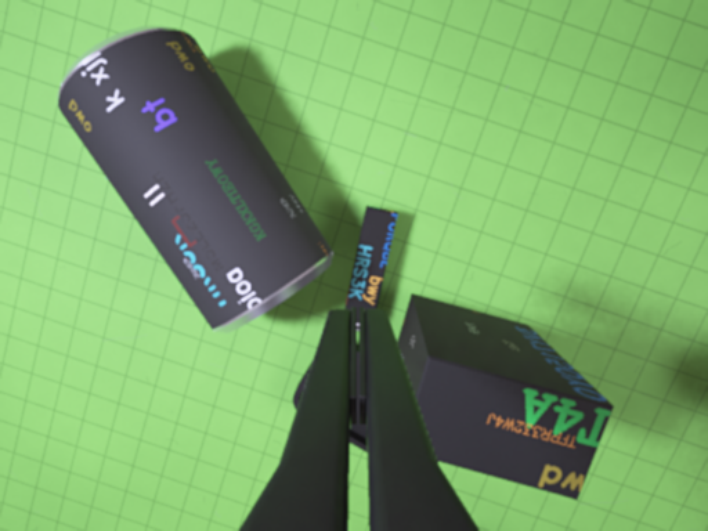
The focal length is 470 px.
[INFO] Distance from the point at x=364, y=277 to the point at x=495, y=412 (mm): 98 mm
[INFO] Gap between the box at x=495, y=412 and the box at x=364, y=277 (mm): 16 mm
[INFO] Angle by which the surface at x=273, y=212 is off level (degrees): 49 degrees
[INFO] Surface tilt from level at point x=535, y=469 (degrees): 0 degrees
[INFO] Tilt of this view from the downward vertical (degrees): 10 degrees
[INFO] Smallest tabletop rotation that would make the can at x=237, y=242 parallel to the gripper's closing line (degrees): 58 degrees
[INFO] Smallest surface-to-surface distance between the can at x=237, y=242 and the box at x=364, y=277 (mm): 13 mm
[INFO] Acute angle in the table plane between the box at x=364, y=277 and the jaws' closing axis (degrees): 78 degrees
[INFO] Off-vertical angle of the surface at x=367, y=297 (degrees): 90 degrees
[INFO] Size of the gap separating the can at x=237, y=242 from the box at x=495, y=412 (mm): 44 mm
